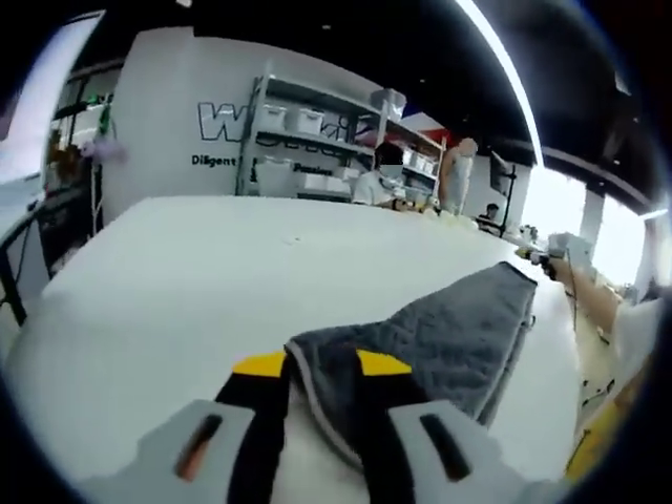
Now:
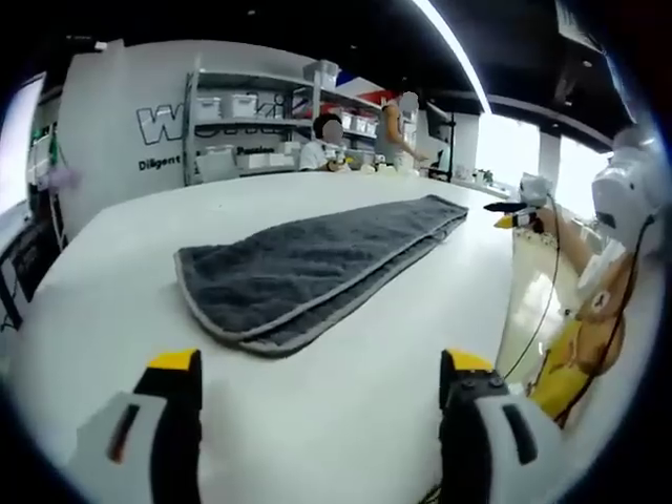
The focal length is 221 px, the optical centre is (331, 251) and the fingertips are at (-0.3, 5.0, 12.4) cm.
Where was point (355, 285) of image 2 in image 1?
[492, 395]
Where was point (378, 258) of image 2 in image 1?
[503, 357]
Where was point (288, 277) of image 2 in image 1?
[444, 391]
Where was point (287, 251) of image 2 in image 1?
[427, 347]
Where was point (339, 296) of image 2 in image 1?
[484, 412]
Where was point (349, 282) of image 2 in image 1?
[488, 393]
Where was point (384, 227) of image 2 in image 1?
[490, 310]
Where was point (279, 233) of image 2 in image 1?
[414, 320]
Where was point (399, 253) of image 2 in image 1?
[512, 348]
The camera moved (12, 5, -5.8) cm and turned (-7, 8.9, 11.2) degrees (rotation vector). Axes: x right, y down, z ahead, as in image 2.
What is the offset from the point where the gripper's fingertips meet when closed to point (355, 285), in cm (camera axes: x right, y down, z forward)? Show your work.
Same point in image 1: (492, 395)
Lens distortion: too large to triangulate
Depth by eye ≈ 22.4 cm
Right of the camera = (x − centre x) × depth / focal length = (355 − 331) × 22.4 / 221 = 2.4 cm
Down from the camera = (y − centre y) × depth / focal length = (285 − 251) × 22.4 / 221 = 3.4 cm
From the fingertips = (right, down, depth) − fingertips = (2.4, 3.4, 22.4) − (-0.3, 5.0, 12.4) = (2.7, -1.6, 10.0) cm
Between the fingers? no
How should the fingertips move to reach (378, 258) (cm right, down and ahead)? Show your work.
Same point in image 1: (503, 357)
Lens distortion: too large to triangulate
Depth by eye ≈ 26.3 cm
Right of the camera = (x − centre x) × depth / focal length = (378 − 331) × 26.3 / 221 = 5.6 cm
Down from the camera = (y − centre y) × depth / focal length = (258 − 251) × 26.3 / 221 = 0.8 cm
From the fingertips = (right, down, depth) − fingertips = (5.6, 0.8, 26.3) − (-0.3, 5.0, 12.4) = (5.9, -4.2, 13.9) cm
Between the fingers? no
